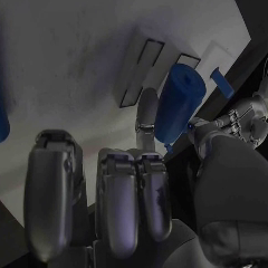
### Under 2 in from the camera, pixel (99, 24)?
nope

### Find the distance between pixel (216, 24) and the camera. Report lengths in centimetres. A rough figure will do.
14 cm

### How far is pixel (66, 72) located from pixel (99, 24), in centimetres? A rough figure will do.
3 cm

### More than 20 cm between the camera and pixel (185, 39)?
nope

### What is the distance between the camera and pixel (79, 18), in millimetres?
70 mm

